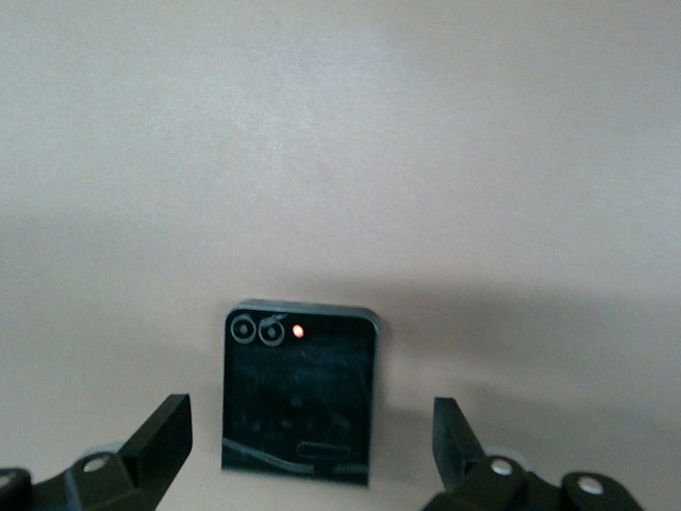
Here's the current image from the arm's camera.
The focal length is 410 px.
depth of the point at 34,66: 0.204 m
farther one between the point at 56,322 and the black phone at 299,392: the point at 56,322
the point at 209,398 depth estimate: 0.208 m
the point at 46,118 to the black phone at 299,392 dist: 0.185 m
